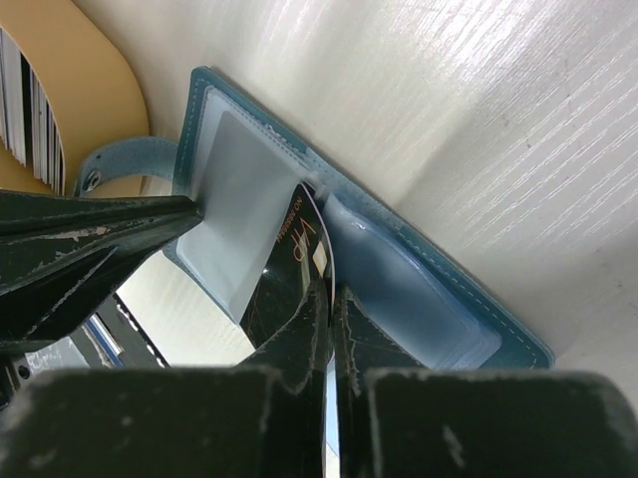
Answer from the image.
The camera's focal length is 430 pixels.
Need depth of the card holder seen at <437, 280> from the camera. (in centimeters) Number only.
12.8
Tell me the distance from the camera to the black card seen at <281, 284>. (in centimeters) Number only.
16.9
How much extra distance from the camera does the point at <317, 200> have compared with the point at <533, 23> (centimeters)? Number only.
4.9
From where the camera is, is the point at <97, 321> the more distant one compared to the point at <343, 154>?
Yes.
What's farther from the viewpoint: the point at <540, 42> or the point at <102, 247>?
point at <102, 247>
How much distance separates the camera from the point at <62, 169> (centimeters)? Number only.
18.3
